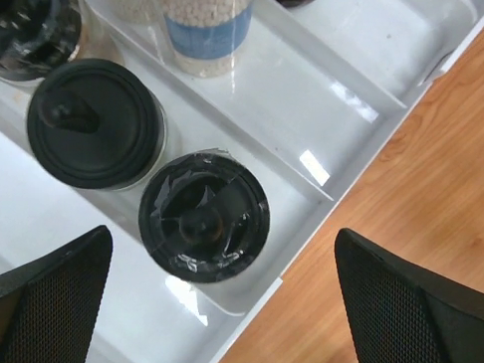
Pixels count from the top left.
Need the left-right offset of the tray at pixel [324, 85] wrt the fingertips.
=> 7.4 cm to the right
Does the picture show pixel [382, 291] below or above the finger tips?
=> Below
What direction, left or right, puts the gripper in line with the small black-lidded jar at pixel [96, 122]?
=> Left
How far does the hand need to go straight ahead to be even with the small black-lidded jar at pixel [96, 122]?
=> 5.2 cm
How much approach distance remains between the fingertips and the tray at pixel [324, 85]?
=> 16.7 cm
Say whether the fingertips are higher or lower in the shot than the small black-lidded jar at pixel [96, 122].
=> Lower
